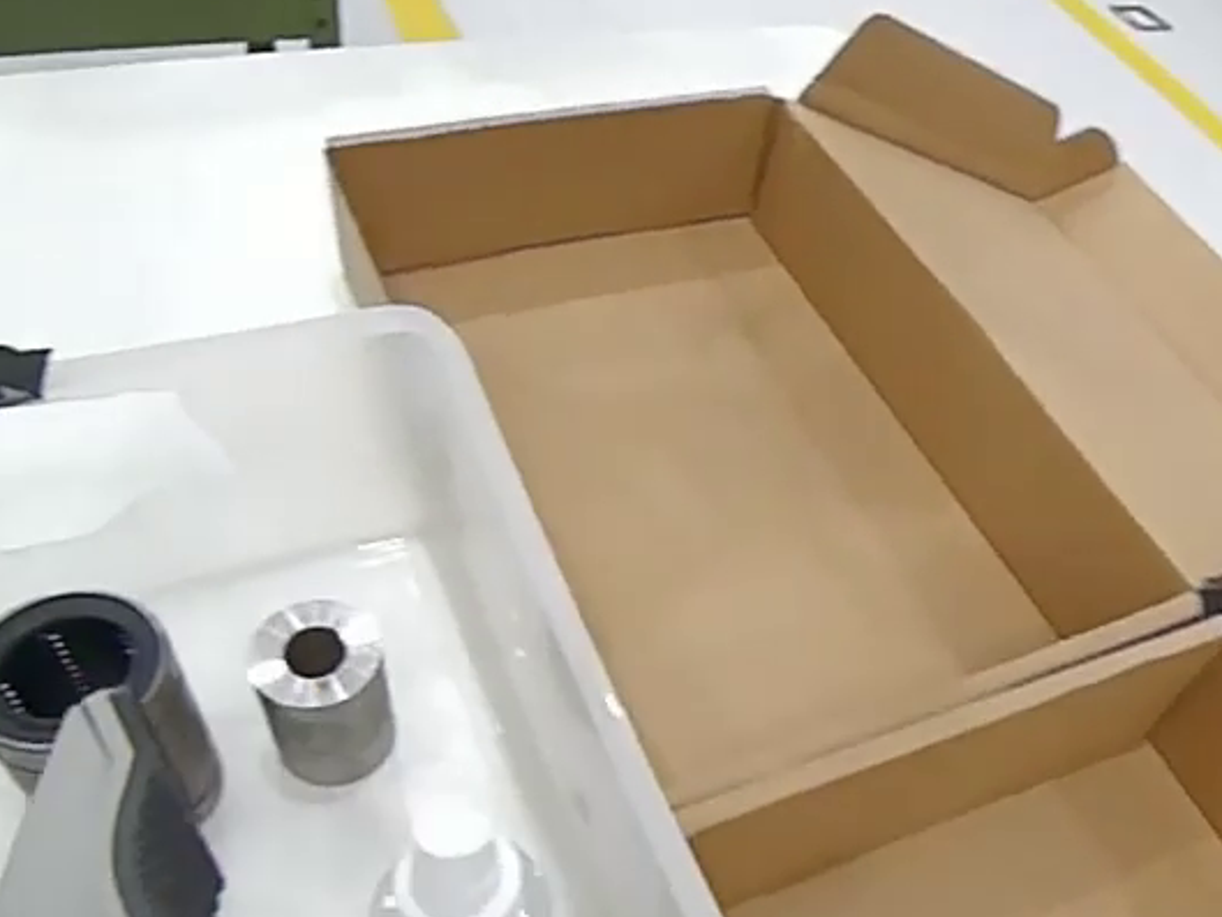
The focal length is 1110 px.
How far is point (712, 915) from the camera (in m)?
0.253
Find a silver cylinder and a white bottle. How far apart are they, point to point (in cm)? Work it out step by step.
Silver cylinder: pixel (313, 661), depth ≈ 33.8 cm
White bottle: pixel (458, 915), depth ≈ 22.6 cm
Difference in the image plane ≈ 9.0 cm
Depth difference = 33.8 − 22.6 = 11.2 cm
Straight-line distance = √(difference in the image plane² + depth difference²) = √(9.0² + 11.2²) = 14.4 cm
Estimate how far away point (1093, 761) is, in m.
0.407
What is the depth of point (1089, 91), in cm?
212.6
